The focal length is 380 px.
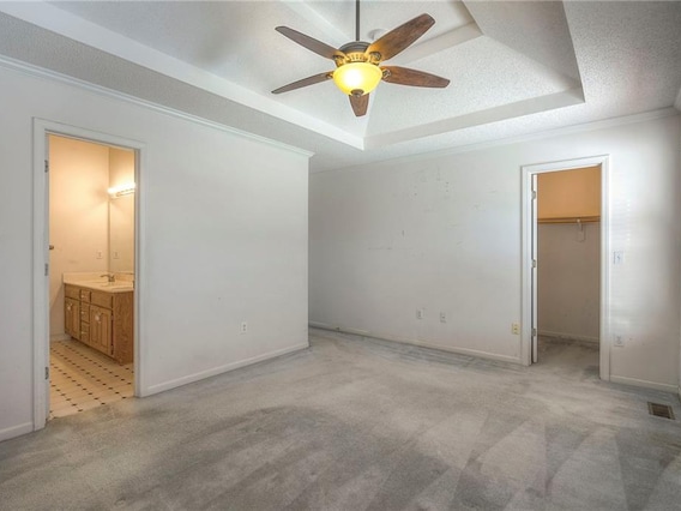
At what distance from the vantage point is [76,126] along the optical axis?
2648 mm

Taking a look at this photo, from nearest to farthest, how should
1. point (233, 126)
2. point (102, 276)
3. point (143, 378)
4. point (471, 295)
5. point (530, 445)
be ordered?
1. point (530, 445)
2. point (143, 378)
3. point (233, 126)
4. point (471, 295)
5. point (102, 276)

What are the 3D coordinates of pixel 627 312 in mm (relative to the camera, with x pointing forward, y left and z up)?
(3425, -2548, -506)

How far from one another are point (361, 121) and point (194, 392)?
3.16 metres

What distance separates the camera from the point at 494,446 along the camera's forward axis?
2.31 meters

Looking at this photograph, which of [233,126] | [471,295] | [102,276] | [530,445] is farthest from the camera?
[102,276]

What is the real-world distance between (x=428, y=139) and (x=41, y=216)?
348 centimetres

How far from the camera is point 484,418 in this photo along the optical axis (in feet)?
8.87

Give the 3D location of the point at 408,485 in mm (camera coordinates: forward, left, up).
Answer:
(1929, -342, -1165)

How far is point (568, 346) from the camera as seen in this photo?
4703 millimetres

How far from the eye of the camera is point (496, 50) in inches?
120

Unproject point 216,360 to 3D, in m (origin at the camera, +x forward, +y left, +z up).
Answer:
(3.60, 1.19, -1.00)

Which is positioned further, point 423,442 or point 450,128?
point 450,128

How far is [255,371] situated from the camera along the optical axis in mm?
3712

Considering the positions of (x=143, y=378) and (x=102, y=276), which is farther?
(x=102, y=276)

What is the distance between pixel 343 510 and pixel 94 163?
17.5 ft

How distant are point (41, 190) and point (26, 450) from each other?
163 centimetres

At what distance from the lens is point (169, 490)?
1861 mm

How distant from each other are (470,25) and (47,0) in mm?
2751

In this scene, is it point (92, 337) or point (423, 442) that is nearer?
point (423, 442)

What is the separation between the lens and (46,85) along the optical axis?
250cm

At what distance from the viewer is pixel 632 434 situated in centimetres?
249

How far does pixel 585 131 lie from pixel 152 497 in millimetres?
4378
